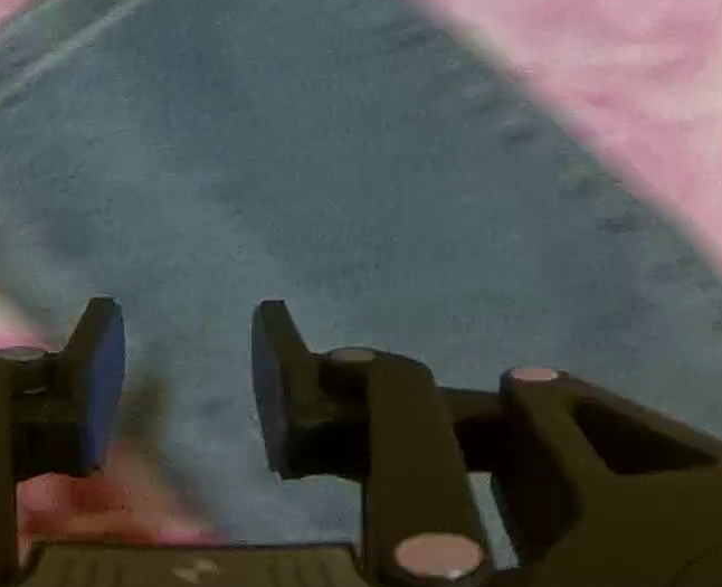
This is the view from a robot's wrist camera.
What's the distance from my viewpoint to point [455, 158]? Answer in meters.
approximately 0.252 m
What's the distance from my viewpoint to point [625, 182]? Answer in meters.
approximately 0.273 m
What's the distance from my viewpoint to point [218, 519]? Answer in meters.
approximately 0.217 m
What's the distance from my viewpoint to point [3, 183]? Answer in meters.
approximately 0.209 m
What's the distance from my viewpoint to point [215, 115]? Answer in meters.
approximately 0.228 m
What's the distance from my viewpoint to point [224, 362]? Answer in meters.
approximately 0.223 m
